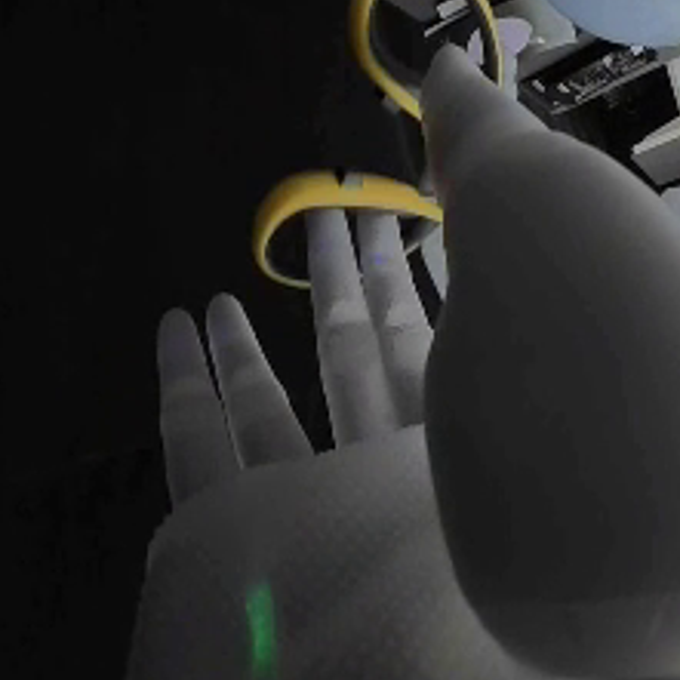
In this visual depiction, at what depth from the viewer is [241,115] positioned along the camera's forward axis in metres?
0.454

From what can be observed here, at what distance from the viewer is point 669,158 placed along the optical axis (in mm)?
1256

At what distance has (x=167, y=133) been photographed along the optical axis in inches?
17.60

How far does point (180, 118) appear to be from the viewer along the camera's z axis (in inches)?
17.75

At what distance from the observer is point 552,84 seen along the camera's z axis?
504mm
